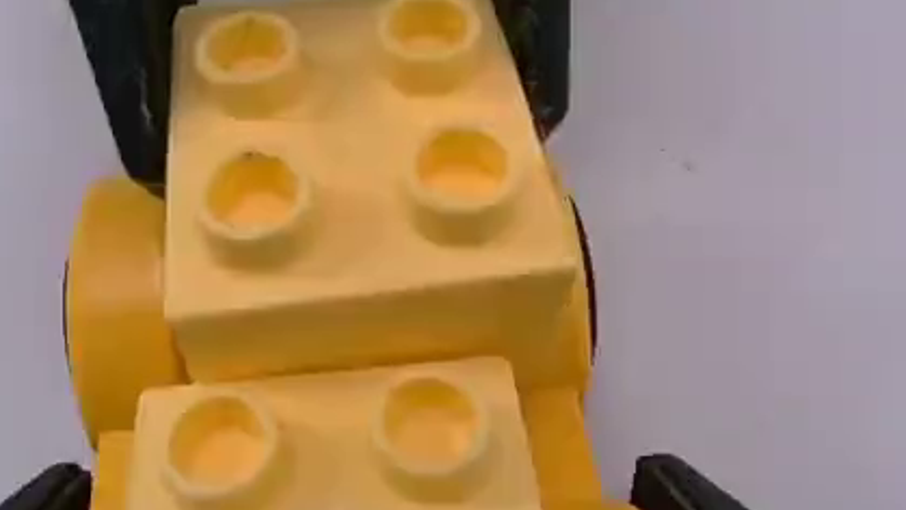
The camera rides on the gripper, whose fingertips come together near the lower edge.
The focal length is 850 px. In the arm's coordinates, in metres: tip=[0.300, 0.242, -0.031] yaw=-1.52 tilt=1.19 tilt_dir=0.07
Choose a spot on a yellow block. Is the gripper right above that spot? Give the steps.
Yellow block: pixel (122, 351)
Going straight down, the gripper lands at: (367, 508)
Offset right in the picture ≈ -0.025 m
Offset up in the picture ≈ 0.009 m
Picture right, in the arm's axes = (cos(yaw), sin(yaw)) = (cos(-1.52), sin(-1.52)) = (0.051, -0.999)
Picture up, in the arm's axes = (-sin(yaw), cos(yaw)) = (0.999, 0.051)
Move = offset right * picture right + offset up * picture up = -0.025 * (0.051, -0.999) + 0.009 * (0.999, 0.051) = (0.008, 0.025) m
Goal = tip + move = (0.300, 0.242) + (0.008, 0.025) = (0.308, 0.267) m
Length of the move = sqrt(0.008^2 + 0.025^2) = 0.026 m
Lined up (within 0.02 m)? 0.026 >= 0.02, so no
